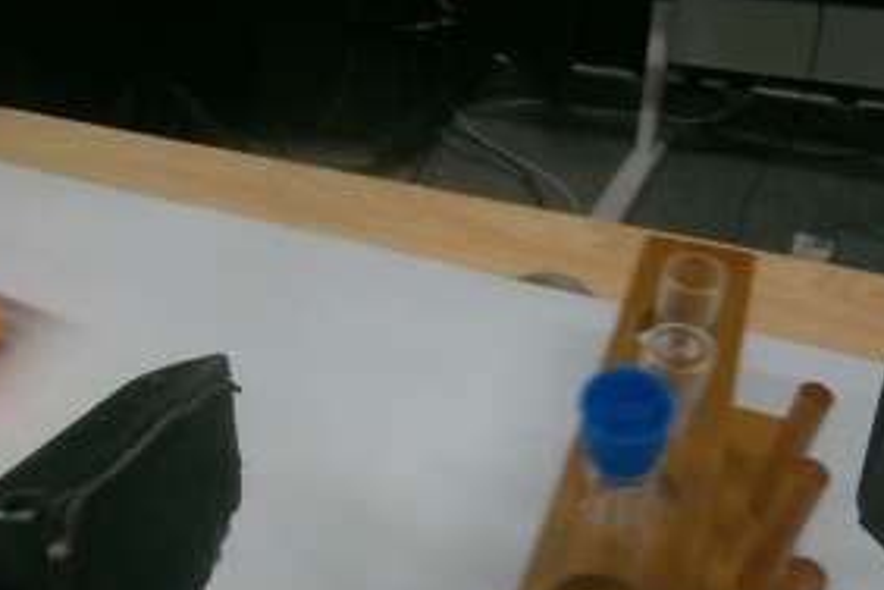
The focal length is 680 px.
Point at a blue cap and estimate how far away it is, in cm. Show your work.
Location: (625, 396)
Edges: (626, 368), (626, 481)
Apparent span = 481 − 368 = 113 px
True span ≈ 2.0 cm
Distance from the camera = focal length × true span / apparent span = 680 × 2.0 / 113 = 12.0 cm
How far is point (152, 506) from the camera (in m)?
0.067
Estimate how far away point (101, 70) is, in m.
1.443
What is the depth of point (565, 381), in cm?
29.5
